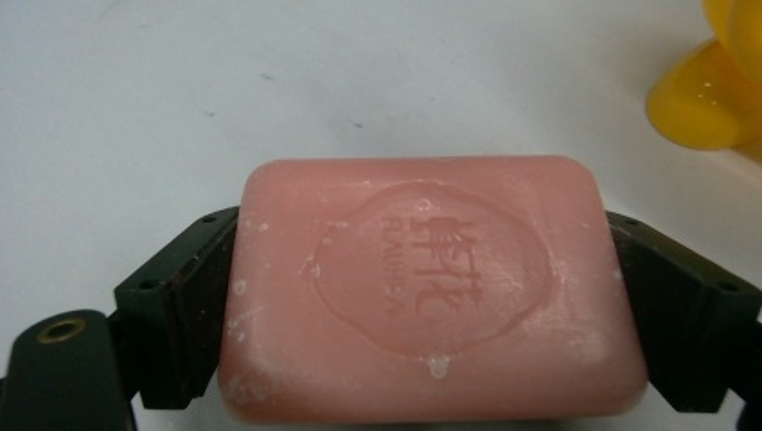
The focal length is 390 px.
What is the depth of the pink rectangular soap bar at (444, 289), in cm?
7.1
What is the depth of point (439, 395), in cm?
6.2
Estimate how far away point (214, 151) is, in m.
0.118
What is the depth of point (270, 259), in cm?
7.1
